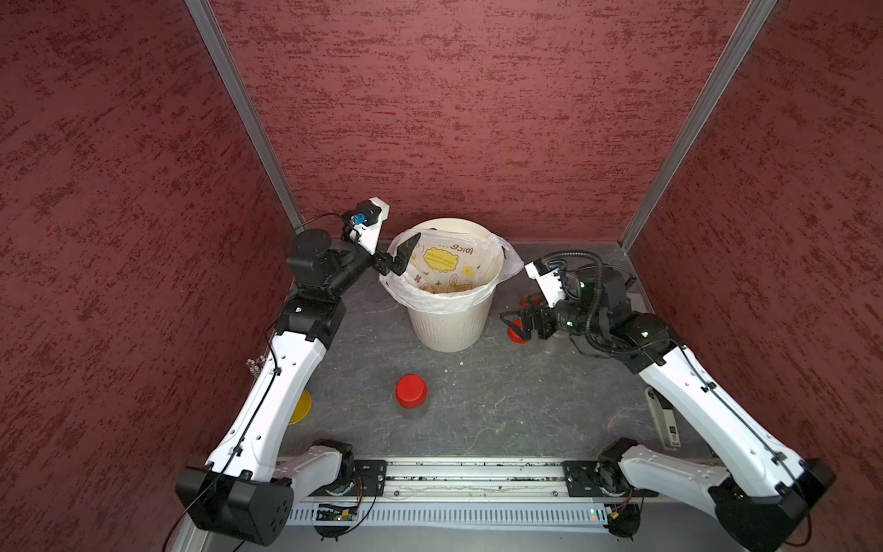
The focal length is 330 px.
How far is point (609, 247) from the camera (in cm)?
122.5
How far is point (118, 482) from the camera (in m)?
0.564
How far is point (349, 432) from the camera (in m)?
0.823
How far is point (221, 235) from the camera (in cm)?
81.1
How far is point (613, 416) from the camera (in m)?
0.851
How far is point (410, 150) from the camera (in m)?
0.979
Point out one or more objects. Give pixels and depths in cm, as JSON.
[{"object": "left red lid jar", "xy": [412, 390], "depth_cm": 75.8}]
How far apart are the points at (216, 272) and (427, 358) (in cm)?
57.0
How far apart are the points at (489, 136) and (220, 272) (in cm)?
77.7
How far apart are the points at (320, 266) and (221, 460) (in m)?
0.260
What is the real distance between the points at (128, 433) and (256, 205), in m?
0.604
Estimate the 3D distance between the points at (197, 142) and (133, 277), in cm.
33.2
